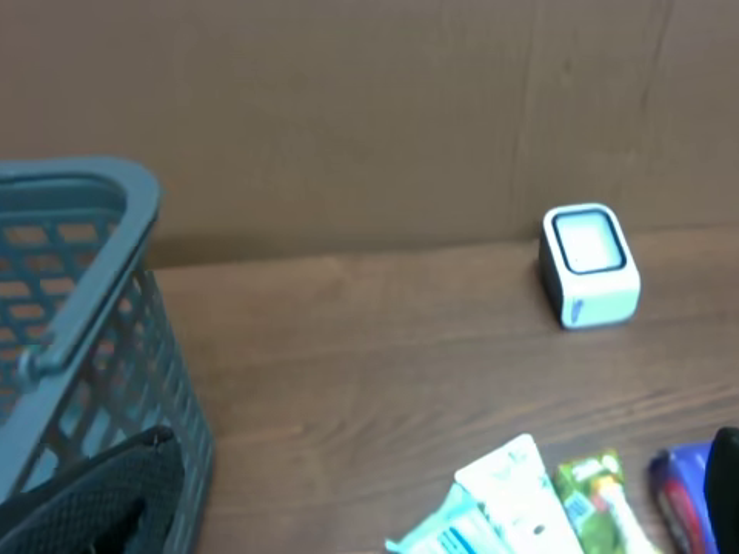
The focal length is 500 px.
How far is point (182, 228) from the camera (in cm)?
65.7
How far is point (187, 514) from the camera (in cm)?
37.3
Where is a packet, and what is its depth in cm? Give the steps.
Pixel: (504, 479)
Opposite edges: (490, 520), (554, 492)
Apparent span = √((554 - 490)² + (520 - 492)²) = 70 px
Real span ≈ 5.6 cm
Distance = focal length · real span / apparent span = 500 · 5.6 / 70 = 40.0 cm
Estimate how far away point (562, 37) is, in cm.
52.2
